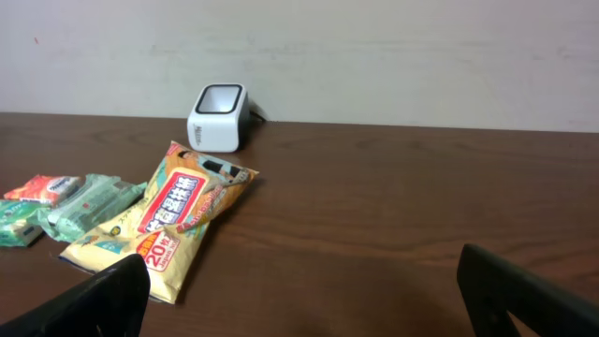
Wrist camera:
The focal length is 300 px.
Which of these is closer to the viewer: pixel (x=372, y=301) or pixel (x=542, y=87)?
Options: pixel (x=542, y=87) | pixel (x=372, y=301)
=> pixel (x=372, y=301)
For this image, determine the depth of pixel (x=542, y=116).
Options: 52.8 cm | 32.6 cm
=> 52.8 cm
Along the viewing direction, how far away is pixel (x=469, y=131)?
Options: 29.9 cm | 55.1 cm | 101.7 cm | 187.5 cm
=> 55.1 cm
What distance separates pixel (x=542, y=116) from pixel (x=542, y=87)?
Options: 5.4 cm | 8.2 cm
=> 5.4 cm
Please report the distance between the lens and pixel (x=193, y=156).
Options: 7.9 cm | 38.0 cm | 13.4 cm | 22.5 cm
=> 38.0 cm
